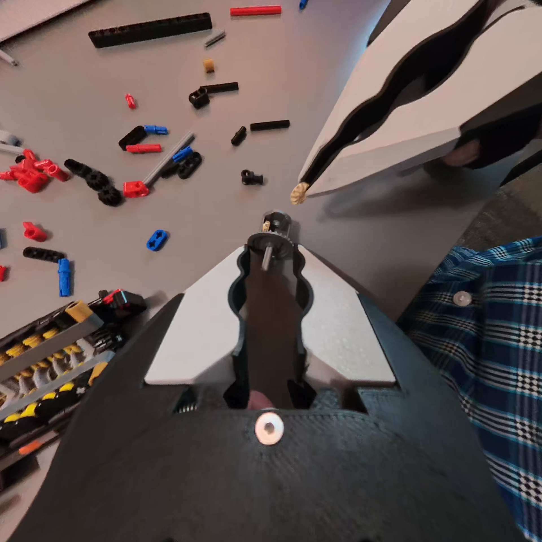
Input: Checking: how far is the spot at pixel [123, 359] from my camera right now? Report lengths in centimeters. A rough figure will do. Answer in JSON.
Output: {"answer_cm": 7}
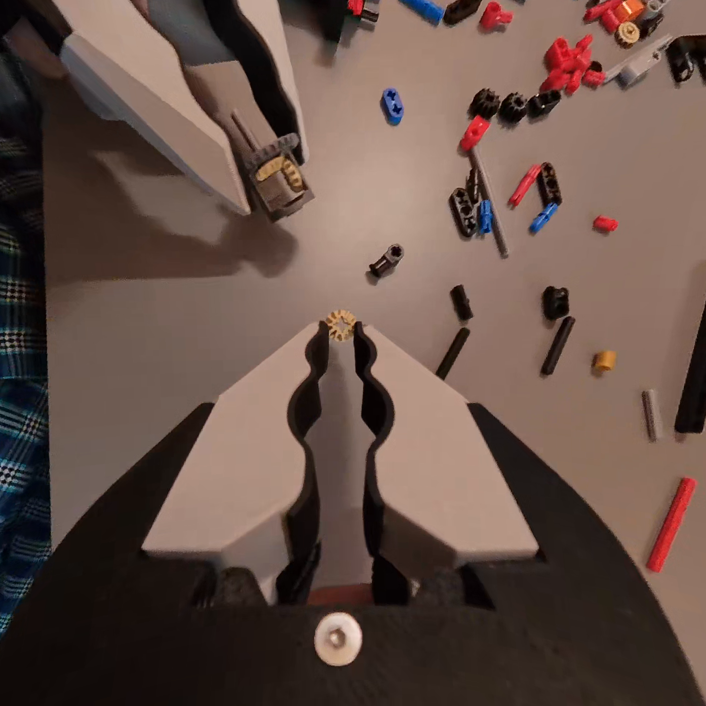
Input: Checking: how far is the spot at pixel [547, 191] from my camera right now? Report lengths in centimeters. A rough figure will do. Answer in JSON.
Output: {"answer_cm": 20}
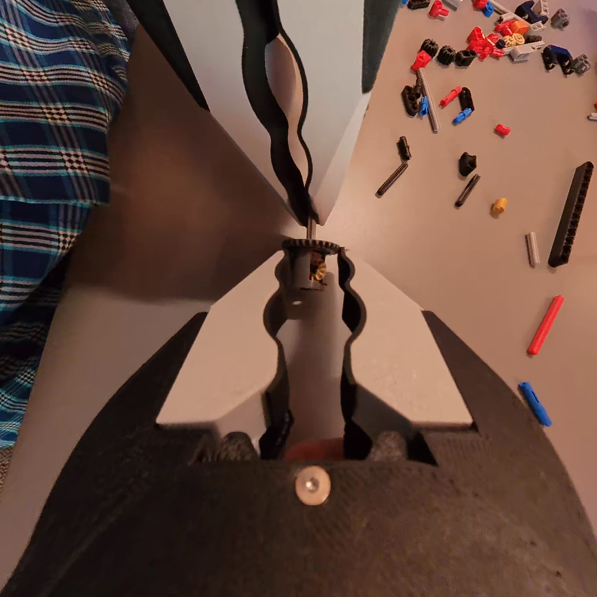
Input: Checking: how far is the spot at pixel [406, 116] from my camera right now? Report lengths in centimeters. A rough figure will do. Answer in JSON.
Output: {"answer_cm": 20}
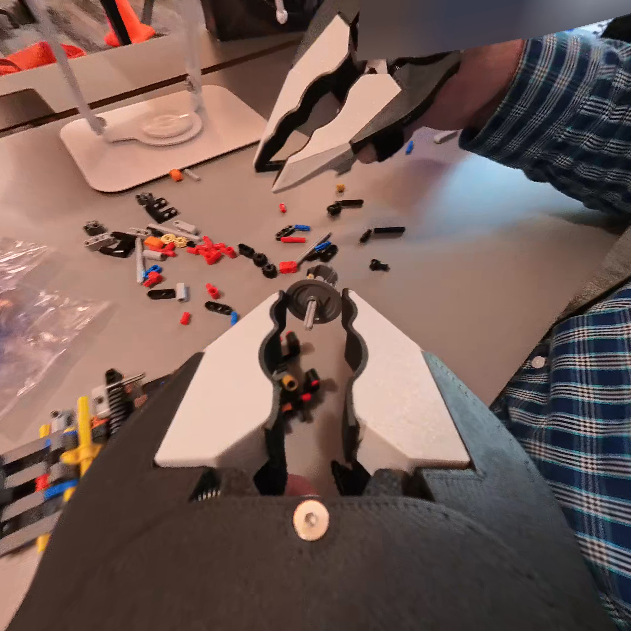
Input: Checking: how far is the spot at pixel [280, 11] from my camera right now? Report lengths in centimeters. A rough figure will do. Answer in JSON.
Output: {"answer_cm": 30}
